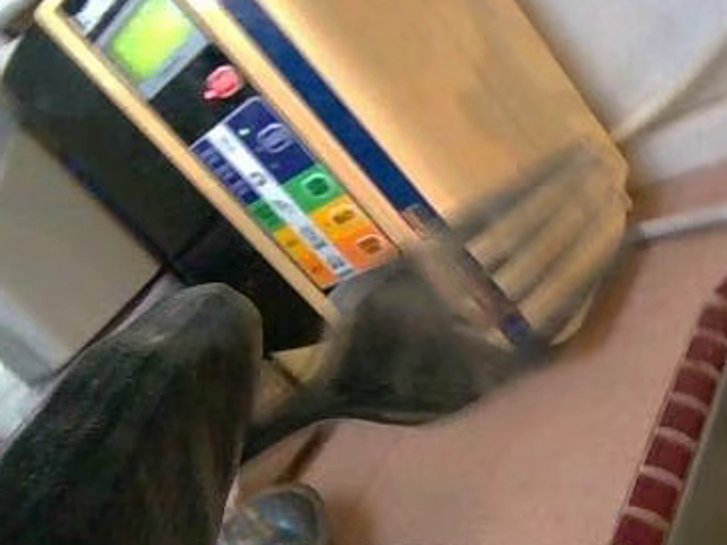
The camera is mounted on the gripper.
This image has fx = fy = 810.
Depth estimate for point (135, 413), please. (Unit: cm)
About 7.3 centimetres.
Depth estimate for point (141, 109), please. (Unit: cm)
About 41.2 centimetres.
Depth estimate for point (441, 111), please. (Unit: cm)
About 35.2 centimetres.
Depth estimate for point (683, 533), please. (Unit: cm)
About 29.3 centimetres.
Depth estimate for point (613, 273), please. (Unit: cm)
About 43.0 centimetres.
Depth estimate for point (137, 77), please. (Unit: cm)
About 39.7 centimetres.
